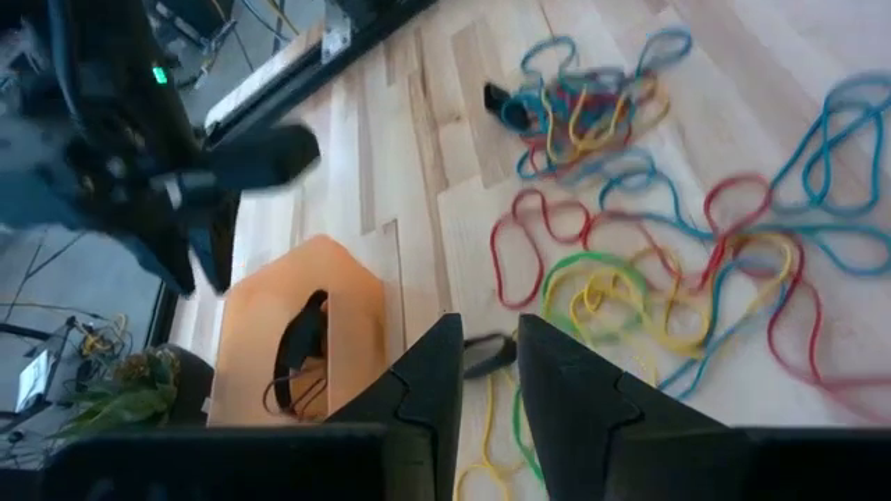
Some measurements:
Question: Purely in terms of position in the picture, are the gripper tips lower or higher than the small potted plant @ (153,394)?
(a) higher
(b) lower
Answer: a

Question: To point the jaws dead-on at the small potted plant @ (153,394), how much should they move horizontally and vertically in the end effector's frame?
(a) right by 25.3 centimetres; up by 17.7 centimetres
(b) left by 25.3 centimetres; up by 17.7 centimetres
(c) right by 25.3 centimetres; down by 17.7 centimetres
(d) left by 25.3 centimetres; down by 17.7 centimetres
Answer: d

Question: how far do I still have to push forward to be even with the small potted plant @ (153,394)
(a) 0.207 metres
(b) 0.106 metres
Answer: a

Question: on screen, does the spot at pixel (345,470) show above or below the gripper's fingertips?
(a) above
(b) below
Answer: b

